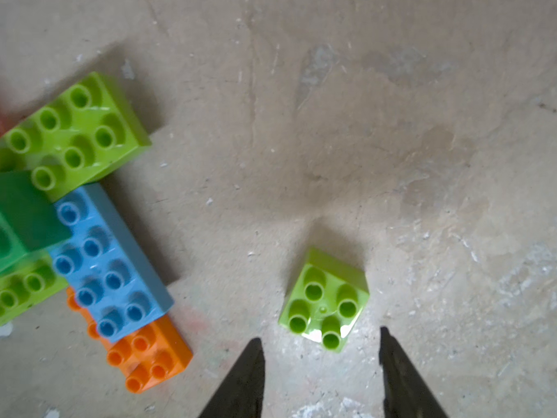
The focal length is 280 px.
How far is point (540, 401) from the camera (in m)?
0.150
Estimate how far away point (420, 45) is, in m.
0.122
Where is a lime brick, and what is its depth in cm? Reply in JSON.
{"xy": [328, 296], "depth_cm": 12.2}
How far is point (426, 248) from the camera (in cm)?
13.7
